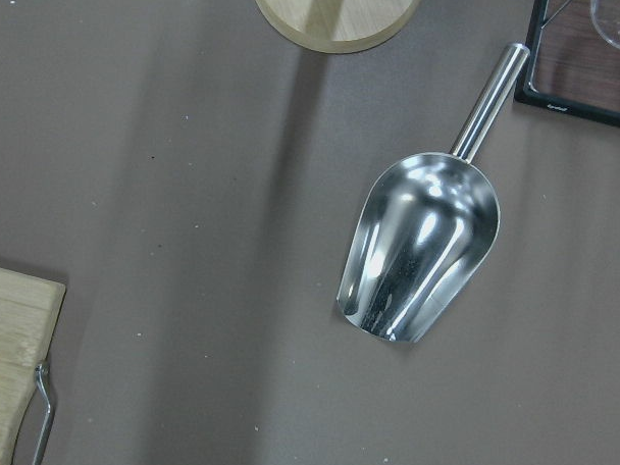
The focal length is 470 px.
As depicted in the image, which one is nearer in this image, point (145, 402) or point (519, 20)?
point (145, 402)

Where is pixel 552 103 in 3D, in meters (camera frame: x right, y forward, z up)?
(0.199, 0.385, 0.106)

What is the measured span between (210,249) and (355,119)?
0.159m

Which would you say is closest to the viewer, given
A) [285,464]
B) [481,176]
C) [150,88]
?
[481,176]

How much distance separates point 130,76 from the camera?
39.1cm

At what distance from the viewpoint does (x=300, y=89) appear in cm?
39.2

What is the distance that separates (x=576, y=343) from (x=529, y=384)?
51mm

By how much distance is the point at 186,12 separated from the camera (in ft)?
1.303

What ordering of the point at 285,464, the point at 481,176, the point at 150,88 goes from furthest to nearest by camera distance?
the point at 150,88
the point at 285,464
the point at 481,176

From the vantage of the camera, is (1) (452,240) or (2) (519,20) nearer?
(1) (452,240)

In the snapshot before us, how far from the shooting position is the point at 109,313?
14.69 inches

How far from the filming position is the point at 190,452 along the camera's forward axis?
36.4 cm

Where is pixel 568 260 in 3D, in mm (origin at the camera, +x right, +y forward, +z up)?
(210, 381, -23)

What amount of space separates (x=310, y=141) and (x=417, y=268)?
0.135 metres

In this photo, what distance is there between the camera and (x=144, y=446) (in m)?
0.364

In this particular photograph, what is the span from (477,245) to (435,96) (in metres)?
0.132

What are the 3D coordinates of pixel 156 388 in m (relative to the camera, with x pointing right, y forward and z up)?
(-0.120, 0.368, -0.122)

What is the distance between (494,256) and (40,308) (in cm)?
35.7

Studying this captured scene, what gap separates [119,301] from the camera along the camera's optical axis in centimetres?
37.4

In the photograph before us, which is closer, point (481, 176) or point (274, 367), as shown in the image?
point (481, 176)

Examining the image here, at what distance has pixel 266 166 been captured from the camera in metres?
0.386

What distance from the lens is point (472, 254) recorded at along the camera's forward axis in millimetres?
349

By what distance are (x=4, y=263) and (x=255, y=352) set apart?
0.699 feet
